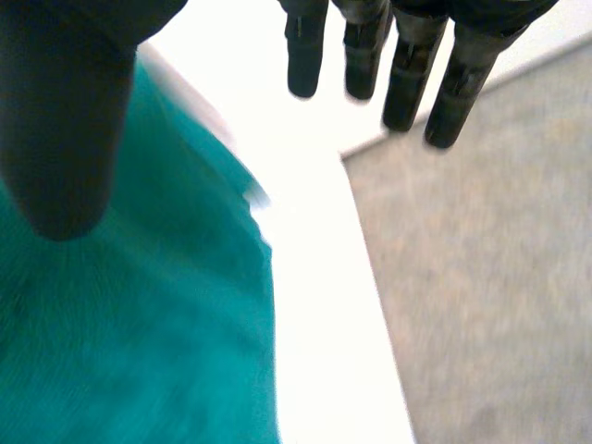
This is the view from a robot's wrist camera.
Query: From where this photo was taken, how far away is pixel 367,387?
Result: 45.8 cm
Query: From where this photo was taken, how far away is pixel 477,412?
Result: 52.5 cm
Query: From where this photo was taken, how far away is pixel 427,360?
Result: 59.3 cm
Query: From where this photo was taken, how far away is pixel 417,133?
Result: 82.6 cm
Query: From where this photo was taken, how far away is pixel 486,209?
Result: 65.9 cm
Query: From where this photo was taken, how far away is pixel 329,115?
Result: 78.2 cm
